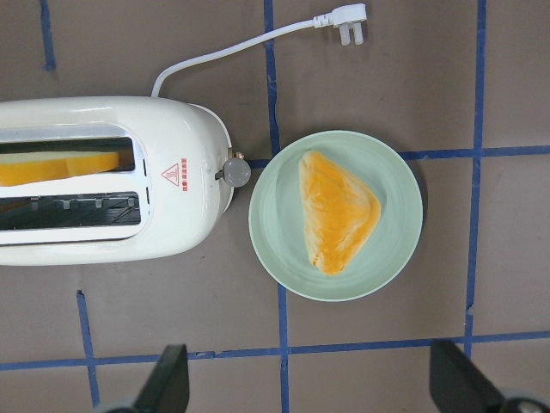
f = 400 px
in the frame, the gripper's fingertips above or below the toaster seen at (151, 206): below
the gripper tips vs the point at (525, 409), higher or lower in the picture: higher
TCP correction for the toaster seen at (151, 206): left 11 centimeters / up 4 centimeters
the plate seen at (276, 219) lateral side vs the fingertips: left
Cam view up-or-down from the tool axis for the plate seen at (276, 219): up
